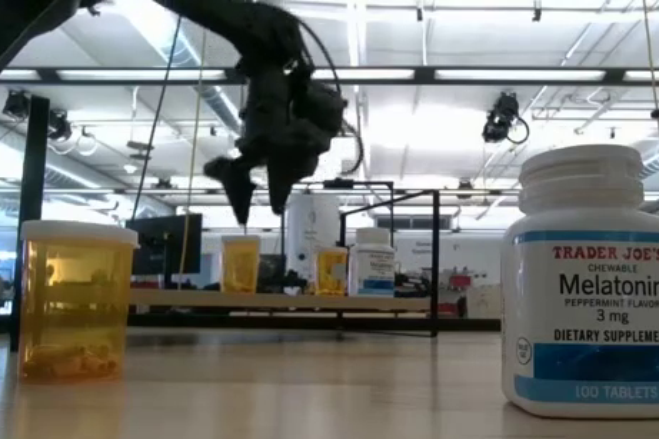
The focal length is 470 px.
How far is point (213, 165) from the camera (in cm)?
60.4
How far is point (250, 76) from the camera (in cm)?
60.7
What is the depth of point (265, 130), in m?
0.57
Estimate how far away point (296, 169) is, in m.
0.56
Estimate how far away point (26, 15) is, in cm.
44.9
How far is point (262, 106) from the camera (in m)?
0.58
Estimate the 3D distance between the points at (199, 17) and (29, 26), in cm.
18.4
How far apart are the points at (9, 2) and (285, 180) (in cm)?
30.6
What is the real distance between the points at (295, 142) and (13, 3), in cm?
29.1
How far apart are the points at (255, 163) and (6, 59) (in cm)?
26.4
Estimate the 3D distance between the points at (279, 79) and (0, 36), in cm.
28.3
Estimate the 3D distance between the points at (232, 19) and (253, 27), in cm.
2.6
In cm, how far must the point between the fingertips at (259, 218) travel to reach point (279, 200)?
3.9
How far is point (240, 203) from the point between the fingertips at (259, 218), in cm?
4.1
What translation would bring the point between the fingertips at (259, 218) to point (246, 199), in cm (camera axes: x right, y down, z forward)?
-2.4, -2.7, 3.3
